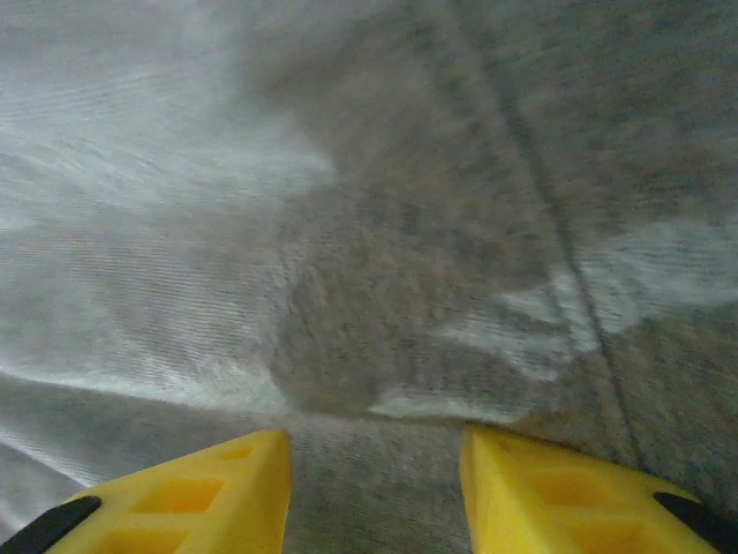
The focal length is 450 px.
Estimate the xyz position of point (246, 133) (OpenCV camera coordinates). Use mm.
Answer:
(-29, -34, 106)

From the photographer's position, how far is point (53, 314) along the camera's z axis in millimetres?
142

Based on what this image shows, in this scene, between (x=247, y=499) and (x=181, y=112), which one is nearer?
(x=247, y=499)

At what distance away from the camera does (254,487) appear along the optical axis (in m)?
0.069

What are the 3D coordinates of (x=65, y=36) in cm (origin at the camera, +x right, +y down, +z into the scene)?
(-9.3, -7.4, 13.6)

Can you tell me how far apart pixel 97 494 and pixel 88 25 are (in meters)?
0.132

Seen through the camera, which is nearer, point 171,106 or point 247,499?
point 247,499

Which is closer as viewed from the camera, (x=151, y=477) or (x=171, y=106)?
(x=151, y=477)

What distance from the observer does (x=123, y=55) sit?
0.416 ft

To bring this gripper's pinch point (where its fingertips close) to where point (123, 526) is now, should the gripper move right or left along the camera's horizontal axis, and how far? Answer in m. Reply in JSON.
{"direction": "left", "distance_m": 0.033}

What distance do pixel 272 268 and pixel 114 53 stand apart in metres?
0.085

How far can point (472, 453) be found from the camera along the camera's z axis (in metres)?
0.083

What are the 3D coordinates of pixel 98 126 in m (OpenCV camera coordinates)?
(-0.082, -0.046, 0.135)

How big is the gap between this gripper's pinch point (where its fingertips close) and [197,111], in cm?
9.3

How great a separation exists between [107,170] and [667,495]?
0.153 metres

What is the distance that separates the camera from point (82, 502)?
0.063m

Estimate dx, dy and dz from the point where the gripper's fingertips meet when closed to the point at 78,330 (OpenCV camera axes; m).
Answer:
(-0.091, -0.019, 0.044)

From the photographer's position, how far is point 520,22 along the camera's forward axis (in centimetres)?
7.3

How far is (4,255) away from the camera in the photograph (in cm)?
15.0

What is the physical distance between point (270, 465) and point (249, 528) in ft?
0.042

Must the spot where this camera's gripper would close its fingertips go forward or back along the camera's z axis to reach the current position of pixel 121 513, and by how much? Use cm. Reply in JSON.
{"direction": "back", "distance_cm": 3.3}

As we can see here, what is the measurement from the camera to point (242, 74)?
0.347 ft

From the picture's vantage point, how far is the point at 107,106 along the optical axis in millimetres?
132

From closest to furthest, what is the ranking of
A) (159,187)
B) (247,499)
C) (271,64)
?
1. (247,499)
2. (271,64)
3. (159,187)

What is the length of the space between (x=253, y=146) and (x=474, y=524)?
0.303ft

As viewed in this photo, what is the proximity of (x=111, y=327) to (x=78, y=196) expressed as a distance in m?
0.044

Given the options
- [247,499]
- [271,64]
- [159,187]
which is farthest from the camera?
[159,187]
